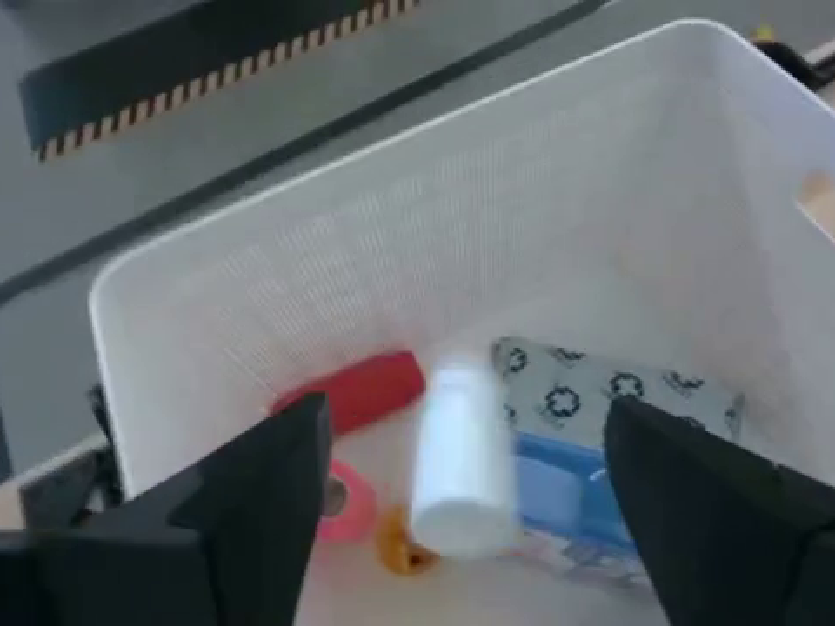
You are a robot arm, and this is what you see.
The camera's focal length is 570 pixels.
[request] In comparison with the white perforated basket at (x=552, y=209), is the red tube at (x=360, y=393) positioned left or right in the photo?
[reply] left
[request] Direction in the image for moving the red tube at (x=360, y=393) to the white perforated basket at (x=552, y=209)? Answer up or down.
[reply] up
